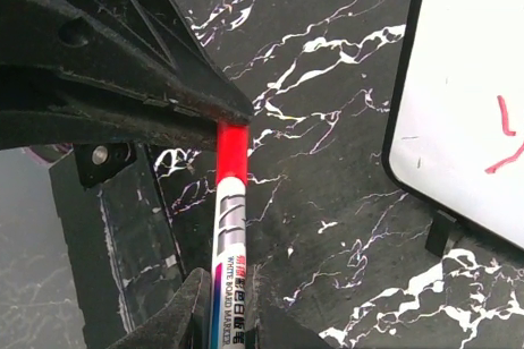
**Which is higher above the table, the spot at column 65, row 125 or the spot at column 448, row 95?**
The spot at column 65, row 125

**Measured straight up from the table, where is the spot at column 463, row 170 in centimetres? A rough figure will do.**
6 cm

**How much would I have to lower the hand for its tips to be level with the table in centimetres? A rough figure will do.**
22 cm

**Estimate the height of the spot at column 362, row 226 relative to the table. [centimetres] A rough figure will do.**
0 cm

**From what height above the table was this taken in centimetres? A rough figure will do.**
35 cm

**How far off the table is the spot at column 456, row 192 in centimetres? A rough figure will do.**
4 cm

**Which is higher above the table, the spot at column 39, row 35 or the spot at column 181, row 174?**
The spot at column 39, row 35

